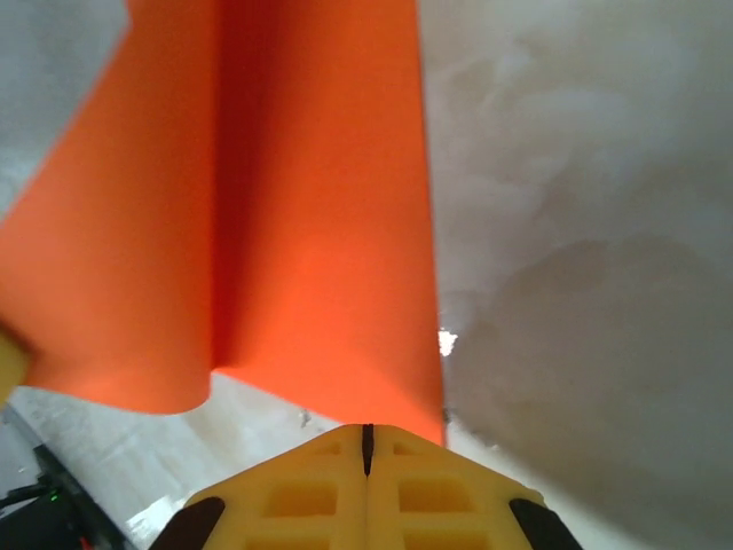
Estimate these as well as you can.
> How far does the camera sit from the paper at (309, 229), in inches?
~4.4 inches
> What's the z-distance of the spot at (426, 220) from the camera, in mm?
~89 millimetres
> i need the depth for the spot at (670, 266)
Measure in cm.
~6.5 centimetres
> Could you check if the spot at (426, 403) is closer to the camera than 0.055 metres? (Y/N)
N
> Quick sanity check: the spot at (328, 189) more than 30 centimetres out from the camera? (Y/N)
N
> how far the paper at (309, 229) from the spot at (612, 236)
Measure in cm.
~6.7 centimetres
